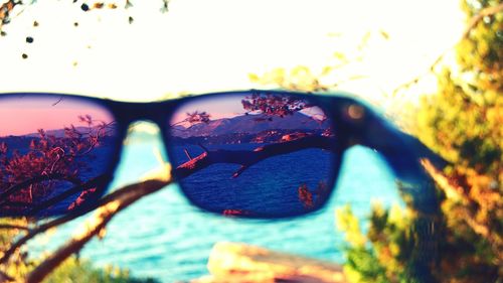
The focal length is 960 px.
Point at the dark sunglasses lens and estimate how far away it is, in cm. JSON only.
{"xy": [254, 154], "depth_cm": 31.2}
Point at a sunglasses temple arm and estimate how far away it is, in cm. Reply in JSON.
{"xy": [405, 161], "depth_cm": 27.2}
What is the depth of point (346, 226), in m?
0.445
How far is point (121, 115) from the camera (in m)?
0.316
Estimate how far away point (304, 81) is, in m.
0.276
